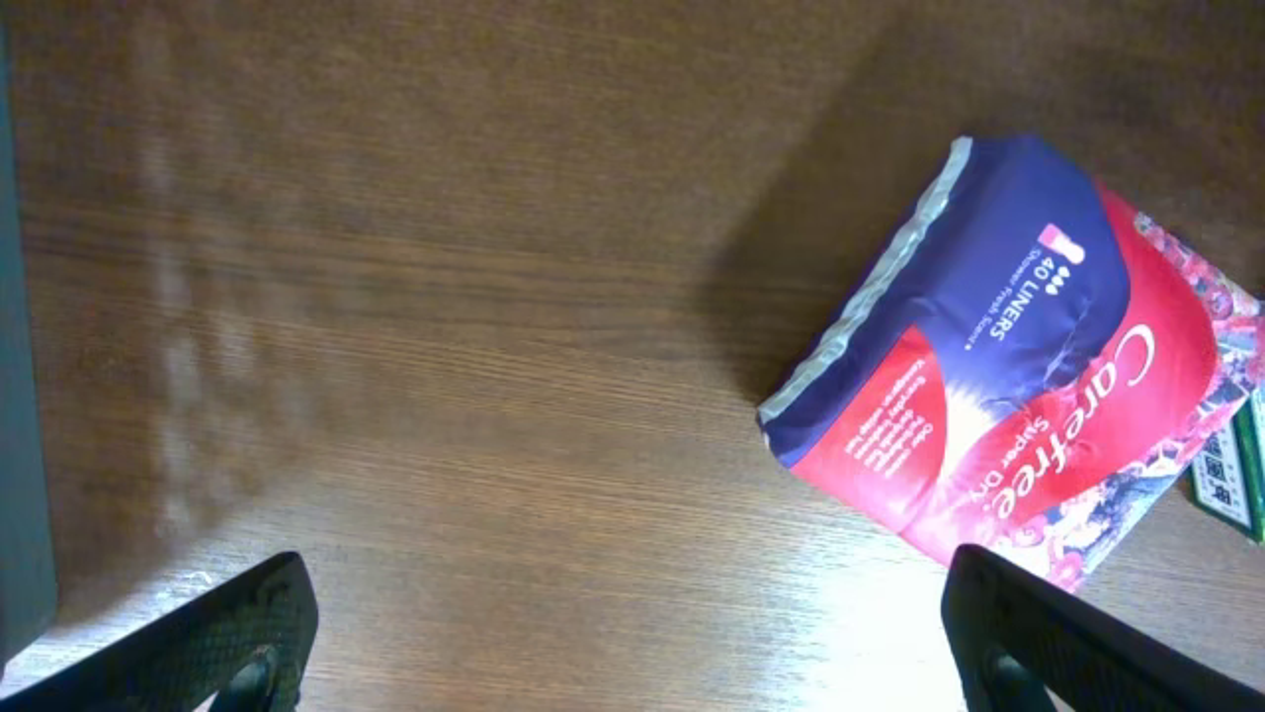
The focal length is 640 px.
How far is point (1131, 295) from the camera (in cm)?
20.3
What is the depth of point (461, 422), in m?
0.27
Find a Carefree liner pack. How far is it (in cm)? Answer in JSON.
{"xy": [1028, 376], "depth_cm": 20.7}
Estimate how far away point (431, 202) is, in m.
0.25
